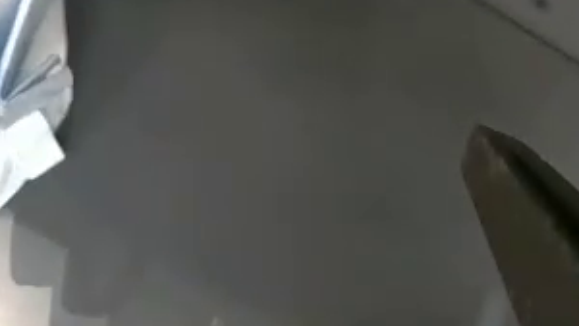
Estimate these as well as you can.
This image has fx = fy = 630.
Q: What is the depth value of the spot at (157, 64)?
A: 4.9 inches
B: 8.1 inches
A: B
Q: Give me the range from the camera to the spot at (205, 12).
A: 8.5 inches
B: 12.4 inches
C: 18.3 inches
A: A
Q: What is the depth value of the spot at (124, 81)?
A: 13.8 inches
B: 7.9 inches
A: B
Q: Estimate depth: the spot at (305, 97).
A: 5.3 inches
B: 8.9 inches
A: B
Q: What is the distance between the camera and the spot at (215, 99)?
A: 4.7 inches
B: 2.6 inches
C: 8.4 inches
A: C
Q: What is the direct line distance between the spot at (58, 222) and the spot at (205, 12)?
A: 2.1 inches
B: 1.3 inches
C: 5.4 inches
D: 3.4 inches
A: D
